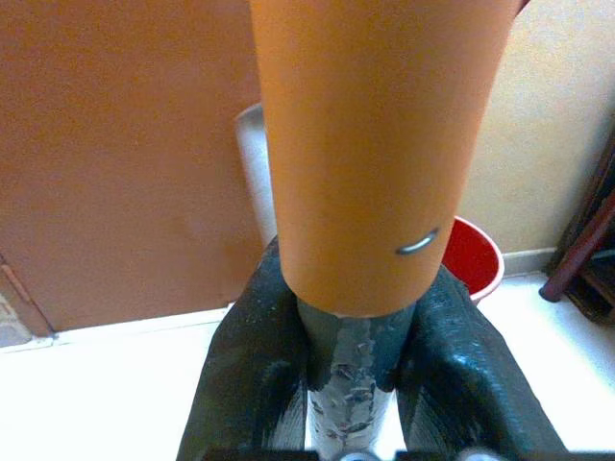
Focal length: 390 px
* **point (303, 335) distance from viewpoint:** 65 millimeters.
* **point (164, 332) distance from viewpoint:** 906 millimeters.
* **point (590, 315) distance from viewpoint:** 1025 millimeters.
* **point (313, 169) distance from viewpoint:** 55 millimeters.
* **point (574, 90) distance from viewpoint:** 797 millimeters.
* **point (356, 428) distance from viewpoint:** 85 millimeters.
